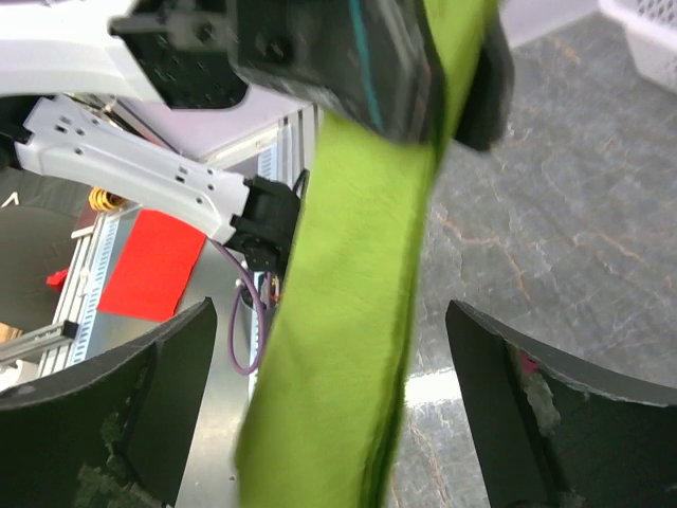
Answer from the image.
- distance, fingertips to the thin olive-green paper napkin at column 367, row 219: 69 millimetres
